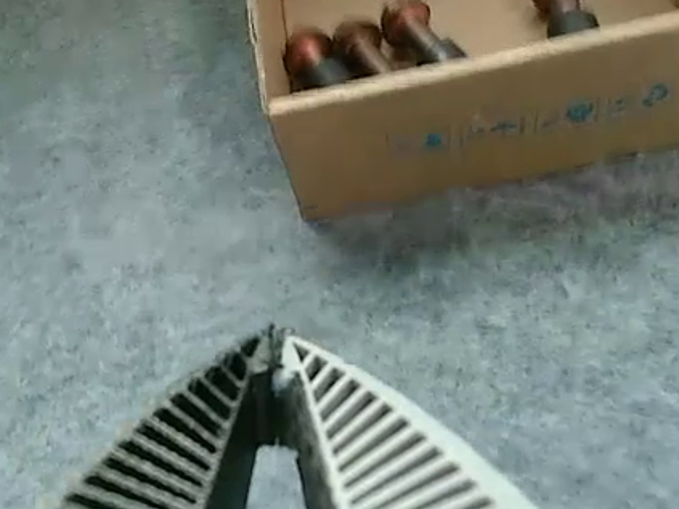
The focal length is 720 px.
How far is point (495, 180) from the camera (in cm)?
23.8
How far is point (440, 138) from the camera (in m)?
0.221
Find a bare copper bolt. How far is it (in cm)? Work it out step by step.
Location: (358, 36)
Endpoints: (340, 56), (381, 41)
Size in pixels = √((381 - 340)² + (56 - 41)²) = 44 px
Physical size ≈ 1.7 cm
Depth = focal length · physical size / size in pixels = 720 · 1.7 / 44 = 27.8 cm
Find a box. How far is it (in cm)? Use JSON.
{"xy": [516, 100], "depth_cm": 21.1}
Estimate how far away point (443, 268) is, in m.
0.224
